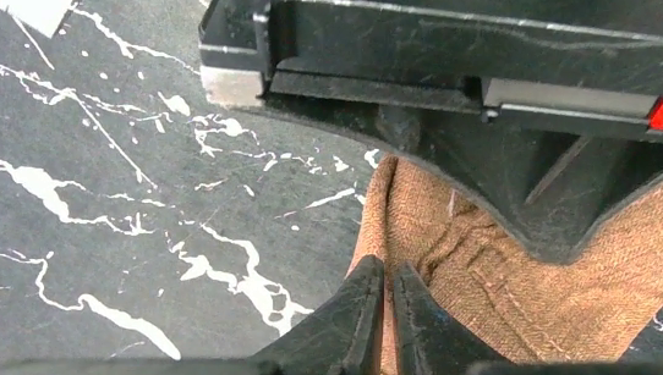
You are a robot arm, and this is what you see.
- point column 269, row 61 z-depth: 0.076 metres.
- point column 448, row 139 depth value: 0.127 metres.
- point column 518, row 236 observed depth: 0.150 metres.
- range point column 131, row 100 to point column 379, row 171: 0.099 metres.
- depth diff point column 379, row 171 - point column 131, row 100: -0.030 metres.
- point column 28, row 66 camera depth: 0.215 metres.
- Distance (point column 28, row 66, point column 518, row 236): 0.191 metres.
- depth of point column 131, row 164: 0.212 metres.
